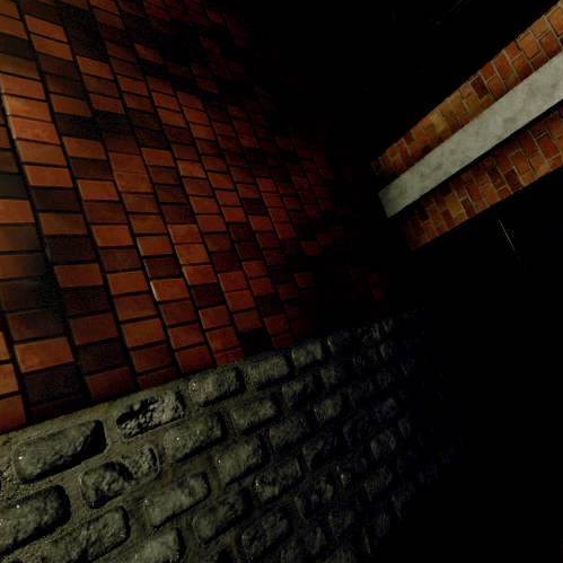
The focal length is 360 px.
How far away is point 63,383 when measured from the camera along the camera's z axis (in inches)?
57.5

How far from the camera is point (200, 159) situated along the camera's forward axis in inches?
96.8

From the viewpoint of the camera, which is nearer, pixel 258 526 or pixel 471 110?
pixel 258 526

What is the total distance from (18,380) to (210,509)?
3.06 feet

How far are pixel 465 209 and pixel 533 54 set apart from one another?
3.92ft

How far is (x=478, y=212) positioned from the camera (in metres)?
3.19

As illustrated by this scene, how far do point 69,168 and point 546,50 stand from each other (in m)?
3.37

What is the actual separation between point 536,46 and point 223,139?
8.11 feet

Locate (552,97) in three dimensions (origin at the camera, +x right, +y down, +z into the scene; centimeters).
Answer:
(196, -131, 263)

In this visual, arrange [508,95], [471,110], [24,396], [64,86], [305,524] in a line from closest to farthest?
[24,396] → [305,524] → [64,86] → [508,95] → [471,110]

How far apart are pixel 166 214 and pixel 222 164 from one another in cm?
67

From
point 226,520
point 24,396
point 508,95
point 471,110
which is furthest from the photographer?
point 471,110

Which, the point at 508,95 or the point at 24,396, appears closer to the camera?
the point at 24,396

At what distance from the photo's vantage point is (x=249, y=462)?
5.64 ft

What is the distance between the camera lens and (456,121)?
10.8 feet

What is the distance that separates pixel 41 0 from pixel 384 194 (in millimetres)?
2895

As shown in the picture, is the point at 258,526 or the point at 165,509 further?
the point at 258,526

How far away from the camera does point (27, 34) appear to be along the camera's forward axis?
2.11 m

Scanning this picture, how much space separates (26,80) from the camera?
6.45 ft

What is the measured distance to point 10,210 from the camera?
5.38ft

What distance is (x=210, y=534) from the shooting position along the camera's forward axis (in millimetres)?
1480

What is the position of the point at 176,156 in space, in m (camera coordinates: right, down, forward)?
(-0.64, -0.76, 2.34)

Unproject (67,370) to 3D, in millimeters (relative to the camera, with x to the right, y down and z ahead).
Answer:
(-870, 370, 1488)
